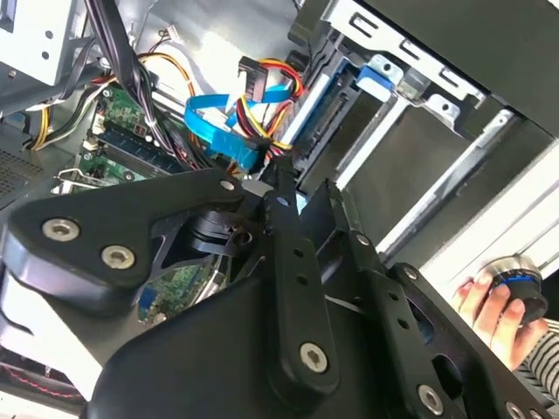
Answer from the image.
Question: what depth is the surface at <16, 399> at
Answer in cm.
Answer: about 30.2 centimeters

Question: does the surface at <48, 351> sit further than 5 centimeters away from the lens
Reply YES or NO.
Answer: YES

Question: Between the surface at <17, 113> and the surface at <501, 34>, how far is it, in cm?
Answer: about 40.1 centimeters

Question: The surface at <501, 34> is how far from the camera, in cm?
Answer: about 13.8 centimeters

